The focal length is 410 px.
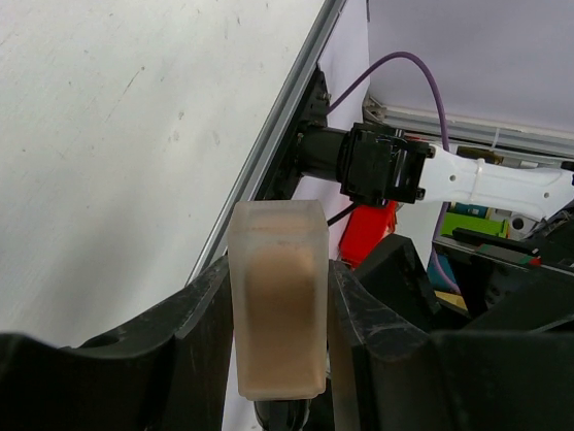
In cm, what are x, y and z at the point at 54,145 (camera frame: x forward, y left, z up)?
(20.7, 11.8, 3.5)

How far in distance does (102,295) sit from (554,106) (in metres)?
0.724

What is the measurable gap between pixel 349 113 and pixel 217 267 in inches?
24.28

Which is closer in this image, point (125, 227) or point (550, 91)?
point (125, 227)

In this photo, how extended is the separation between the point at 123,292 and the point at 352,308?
22.8cm

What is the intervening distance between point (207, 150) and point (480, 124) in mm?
597

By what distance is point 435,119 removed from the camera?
0.754 meters

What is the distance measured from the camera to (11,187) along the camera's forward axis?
0.191 meters

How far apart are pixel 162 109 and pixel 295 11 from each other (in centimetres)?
22.5

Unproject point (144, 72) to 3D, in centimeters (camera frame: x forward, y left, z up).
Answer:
(25.1, 8.7, 8.8)

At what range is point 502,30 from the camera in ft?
1.885

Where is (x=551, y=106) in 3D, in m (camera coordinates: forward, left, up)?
(0.657, -0.440, 0.180)

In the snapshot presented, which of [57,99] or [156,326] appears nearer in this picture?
[156,326]

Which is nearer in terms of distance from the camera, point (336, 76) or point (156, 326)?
point (156, 326)

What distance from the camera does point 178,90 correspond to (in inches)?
11.18

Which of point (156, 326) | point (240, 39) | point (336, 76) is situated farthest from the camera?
point (336, 76)

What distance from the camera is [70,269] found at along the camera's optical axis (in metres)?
0.234

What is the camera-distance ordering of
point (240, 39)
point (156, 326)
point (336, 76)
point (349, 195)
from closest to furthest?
1. point (156, 326)
2. point (240, 39)
3. point (349, 195)
4. point (336, 76)

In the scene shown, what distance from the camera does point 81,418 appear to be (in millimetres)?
49

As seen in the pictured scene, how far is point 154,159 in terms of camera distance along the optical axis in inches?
10.89

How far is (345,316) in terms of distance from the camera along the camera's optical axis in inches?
3.53

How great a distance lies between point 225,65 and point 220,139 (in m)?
0.060

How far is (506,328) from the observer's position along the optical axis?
144 millimetres
